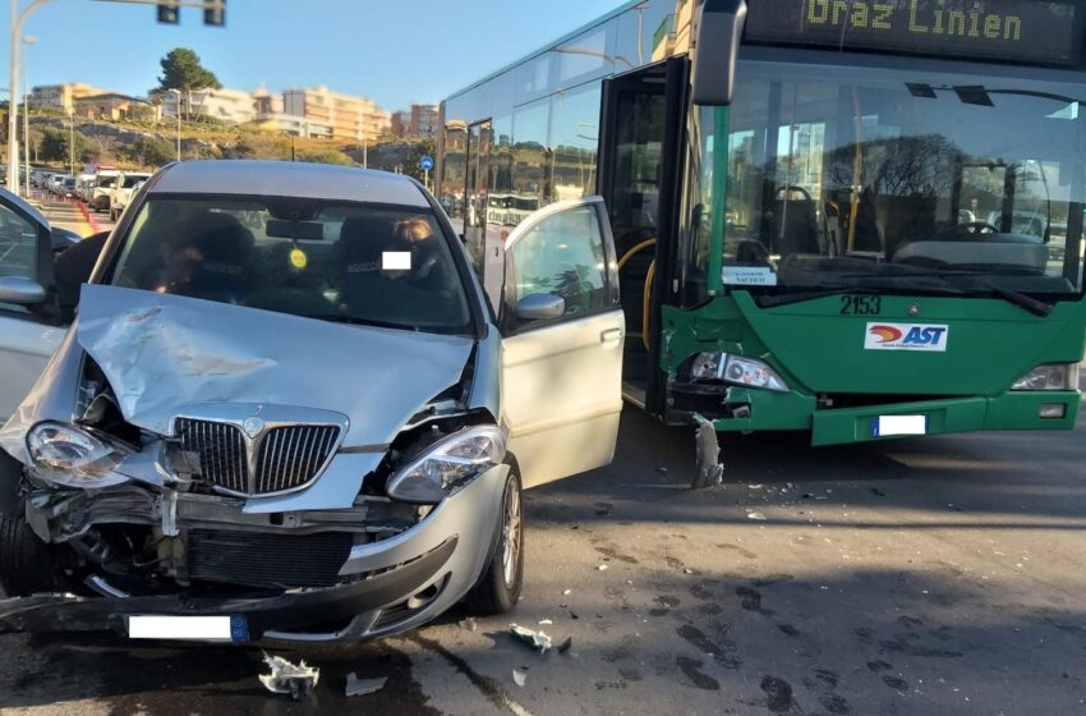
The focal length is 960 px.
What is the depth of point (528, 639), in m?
4.02
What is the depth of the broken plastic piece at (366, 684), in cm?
358.8
